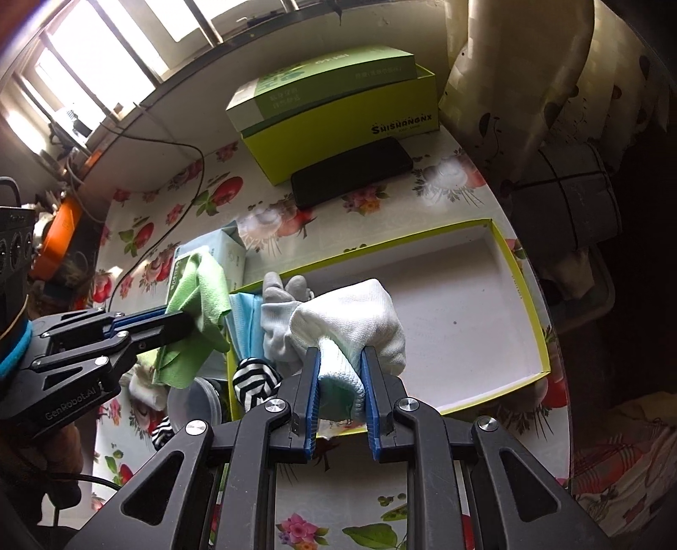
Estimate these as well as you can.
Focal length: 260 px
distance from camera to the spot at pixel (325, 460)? 20.5cm
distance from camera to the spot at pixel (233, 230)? 30.7cm
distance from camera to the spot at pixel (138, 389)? 27.5cm
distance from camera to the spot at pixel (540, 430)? 15.5cm
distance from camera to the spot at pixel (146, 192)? 50.7cm
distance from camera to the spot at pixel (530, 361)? 18.0cm
